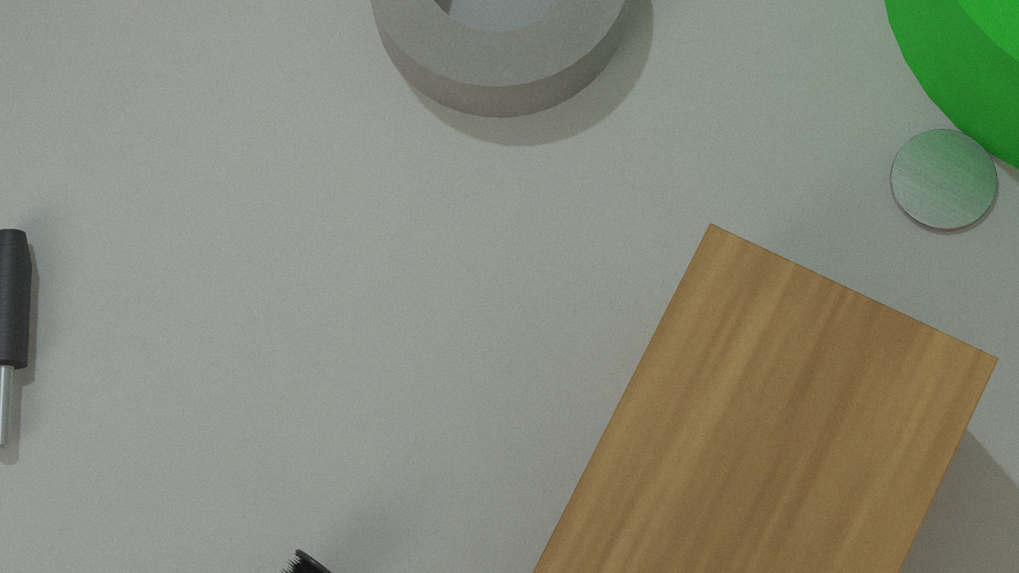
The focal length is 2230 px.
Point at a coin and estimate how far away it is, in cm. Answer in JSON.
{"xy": [943, 180], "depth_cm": 47.4}
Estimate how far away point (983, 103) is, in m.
0.460
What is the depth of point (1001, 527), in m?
0.456
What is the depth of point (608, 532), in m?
0.407
